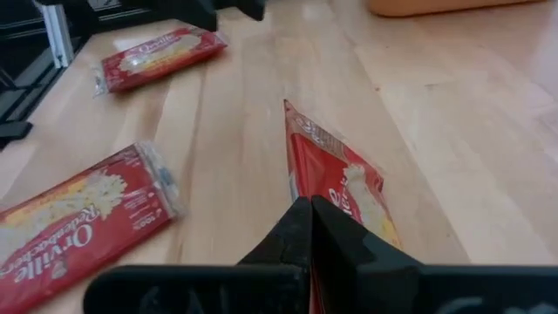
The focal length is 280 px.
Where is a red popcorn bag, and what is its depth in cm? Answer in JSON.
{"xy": [140, 64], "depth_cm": 35.8}
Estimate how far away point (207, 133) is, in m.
0.278
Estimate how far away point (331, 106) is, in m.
0.278
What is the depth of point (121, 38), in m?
0.468
